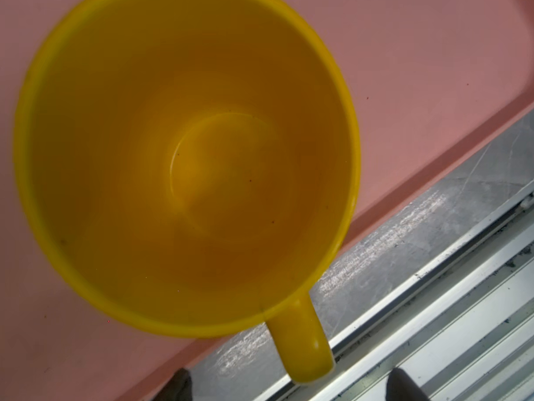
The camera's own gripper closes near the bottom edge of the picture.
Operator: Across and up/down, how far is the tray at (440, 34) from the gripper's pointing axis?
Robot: 0.089 metres to the right, 0.099 metres up
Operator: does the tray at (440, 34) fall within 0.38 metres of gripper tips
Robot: Yes
